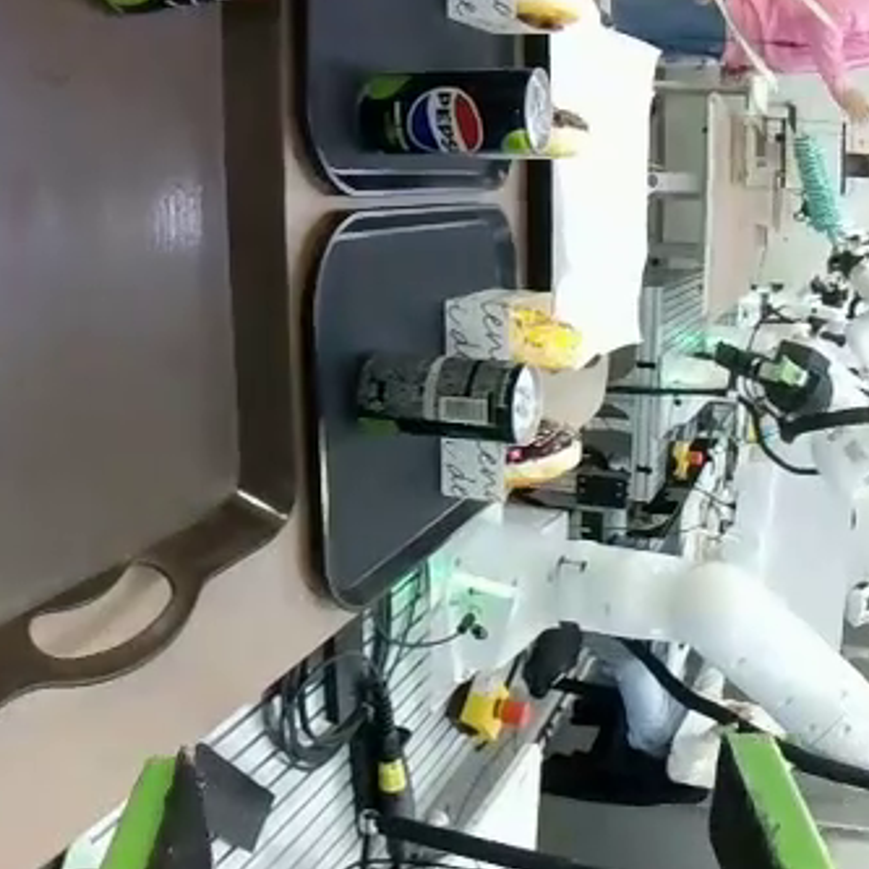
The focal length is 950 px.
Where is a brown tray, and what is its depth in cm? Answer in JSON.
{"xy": [27, 296], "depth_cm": 34.9}
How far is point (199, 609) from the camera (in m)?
0.47
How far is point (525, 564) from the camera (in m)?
1.16
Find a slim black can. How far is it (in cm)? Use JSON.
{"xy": [491, 113], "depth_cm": 54.6}
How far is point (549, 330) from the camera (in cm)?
71.8
